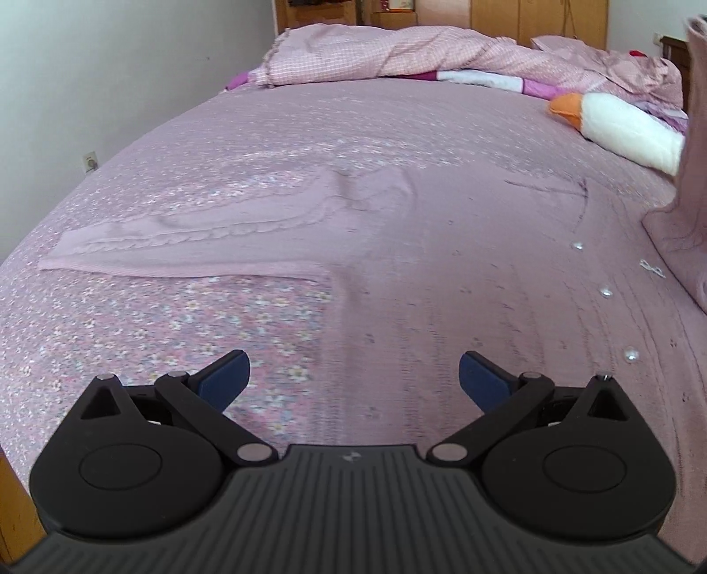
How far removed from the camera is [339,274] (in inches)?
10.85

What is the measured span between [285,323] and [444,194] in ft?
0.779

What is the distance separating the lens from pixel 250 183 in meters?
0.395

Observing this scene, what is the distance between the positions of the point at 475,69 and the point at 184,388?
118.3 centimetres

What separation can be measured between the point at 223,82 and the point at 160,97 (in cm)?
72.4

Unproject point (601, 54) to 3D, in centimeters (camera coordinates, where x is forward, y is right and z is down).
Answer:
(83.5, 99.3, -92.7)

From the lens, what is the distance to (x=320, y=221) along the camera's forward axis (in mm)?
332

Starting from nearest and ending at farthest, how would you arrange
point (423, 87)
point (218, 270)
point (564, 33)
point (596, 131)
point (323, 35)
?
point (218, 270) < point (596, 131) < point (423, 87) < point (323, 35) < point (564, 33)

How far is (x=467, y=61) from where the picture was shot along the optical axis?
875 millimetres

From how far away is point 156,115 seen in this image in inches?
65.02

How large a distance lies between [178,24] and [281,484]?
261.9 centimetres

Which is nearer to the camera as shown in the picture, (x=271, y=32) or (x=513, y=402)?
(x=513, y=402)

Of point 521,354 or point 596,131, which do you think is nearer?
point 521,354

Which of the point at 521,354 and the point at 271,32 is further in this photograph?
the point at 271,32

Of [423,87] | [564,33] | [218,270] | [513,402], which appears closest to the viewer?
[513,402]

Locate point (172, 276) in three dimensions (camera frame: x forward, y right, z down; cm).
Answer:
(28.0, -18.1, -0.2)

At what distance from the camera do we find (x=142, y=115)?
1.549 metres

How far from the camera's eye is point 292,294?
0.262 m

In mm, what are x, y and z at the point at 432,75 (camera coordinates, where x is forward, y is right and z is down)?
(930, 240, -676)

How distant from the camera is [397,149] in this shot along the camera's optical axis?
46.2 cm

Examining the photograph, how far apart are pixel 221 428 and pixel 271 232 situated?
0.907 feet

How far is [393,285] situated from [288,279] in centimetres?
8.8

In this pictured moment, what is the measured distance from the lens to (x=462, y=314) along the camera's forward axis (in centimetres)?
24.2
